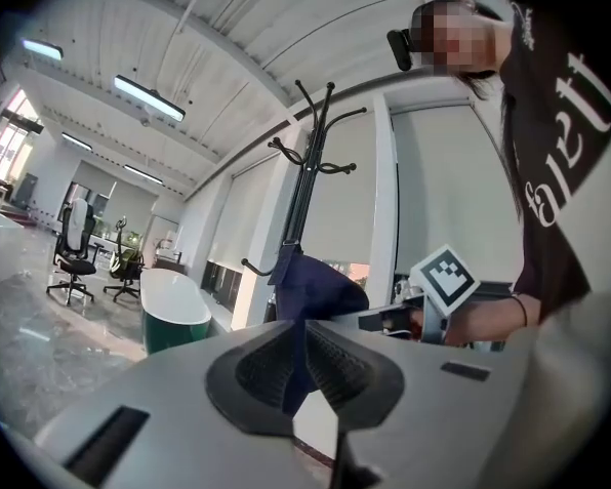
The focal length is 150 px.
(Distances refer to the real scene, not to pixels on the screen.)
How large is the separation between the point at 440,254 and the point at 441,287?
4.3 centimetres

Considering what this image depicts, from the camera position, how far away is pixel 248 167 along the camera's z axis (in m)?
2.362

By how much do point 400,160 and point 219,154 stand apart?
313.8 centimetres

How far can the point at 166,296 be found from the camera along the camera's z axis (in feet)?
3.551

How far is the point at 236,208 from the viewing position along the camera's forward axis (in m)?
2.189

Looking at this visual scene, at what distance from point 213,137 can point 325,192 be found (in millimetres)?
2491

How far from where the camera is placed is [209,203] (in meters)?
2.518

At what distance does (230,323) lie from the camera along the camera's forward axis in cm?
134.0

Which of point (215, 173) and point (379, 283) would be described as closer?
point (379, 283)

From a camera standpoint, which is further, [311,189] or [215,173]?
[215,173]

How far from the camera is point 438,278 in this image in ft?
0.448

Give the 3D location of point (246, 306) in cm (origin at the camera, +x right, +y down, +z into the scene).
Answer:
(-46.3, 48.9, 113.0)

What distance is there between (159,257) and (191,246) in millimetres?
602

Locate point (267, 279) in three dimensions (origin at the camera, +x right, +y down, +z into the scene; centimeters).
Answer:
(-31.3, 28.7, 122.7)

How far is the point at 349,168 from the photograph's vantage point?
16.22 inches

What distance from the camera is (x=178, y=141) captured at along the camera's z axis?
6.558 ft

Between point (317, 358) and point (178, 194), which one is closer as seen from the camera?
point (317, 358)

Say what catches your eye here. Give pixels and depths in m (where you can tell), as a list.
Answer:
- rack [306,190]: 0.424 m
- cap [303,286]
